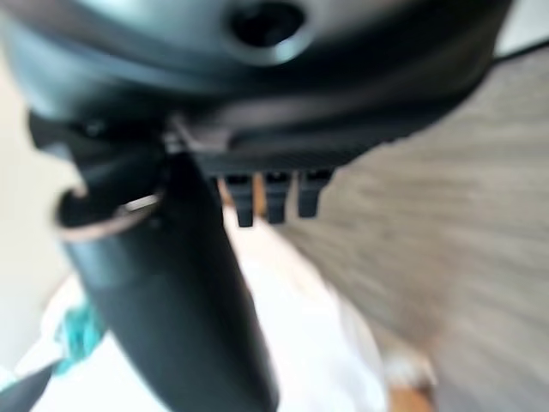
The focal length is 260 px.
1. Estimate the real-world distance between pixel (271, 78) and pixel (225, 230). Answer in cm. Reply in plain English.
distance from pixel (271, 78) to pixel (225, 230) is roughly 3.8 cm
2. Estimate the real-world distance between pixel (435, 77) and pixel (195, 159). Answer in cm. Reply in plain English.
distance from pixel (435, 77) to pixel (195, 159) is roughly 5.4 cm
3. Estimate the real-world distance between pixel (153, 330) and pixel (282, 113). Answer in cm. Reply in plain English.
distance from pixel (153, 330) to pixel (282, 113) is roughly 5.7 cm
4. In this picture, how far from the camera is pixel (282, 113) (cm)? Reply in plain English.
The range from the camera to pixel (282, 113) is 5.0 cm.
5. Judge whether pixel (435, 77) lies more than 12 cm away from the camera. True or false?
false
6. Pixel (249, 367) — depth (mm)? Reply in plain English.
Pixel (249, 367) lies at roughly 78 mm from the camera.
